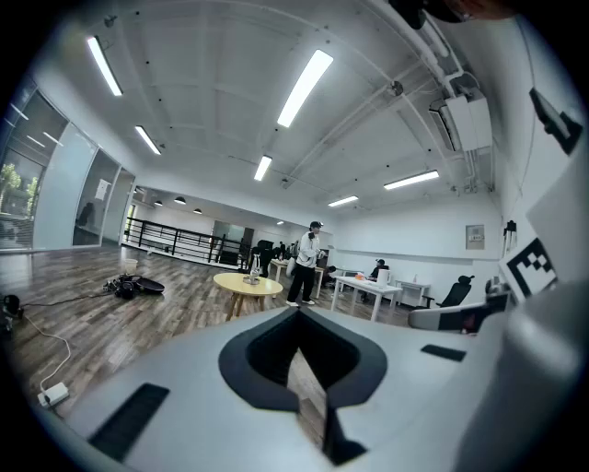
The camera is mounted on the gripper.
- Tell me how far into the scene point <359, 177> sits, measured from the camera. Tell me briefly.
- Roughly 368 cm from the viewpoint.
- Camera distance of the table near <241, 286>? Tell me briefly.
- Close to 102 cm.
